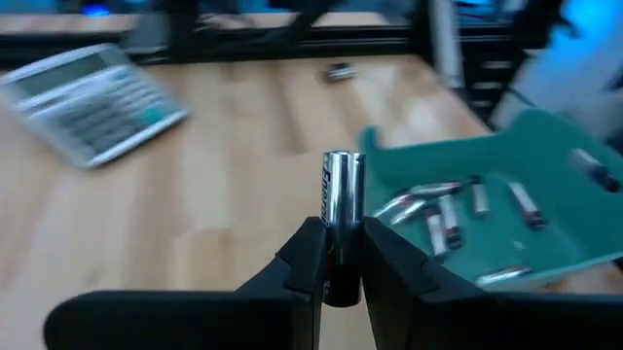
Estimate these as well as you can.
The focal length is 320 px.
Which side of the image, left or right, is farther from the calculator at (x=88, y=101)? Right
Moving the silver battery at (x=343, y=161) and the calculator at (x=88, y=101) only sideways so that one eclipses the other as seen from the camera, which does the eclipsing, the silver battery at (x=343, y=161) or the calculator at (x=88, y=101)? The silver battery
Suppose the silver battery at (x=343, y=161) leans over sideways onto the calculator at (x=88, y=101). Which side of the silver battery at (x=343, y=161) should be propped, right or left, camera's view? Left
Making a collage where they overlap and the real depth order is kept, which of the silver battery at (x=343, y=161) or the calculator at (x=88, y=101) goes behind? The calculator
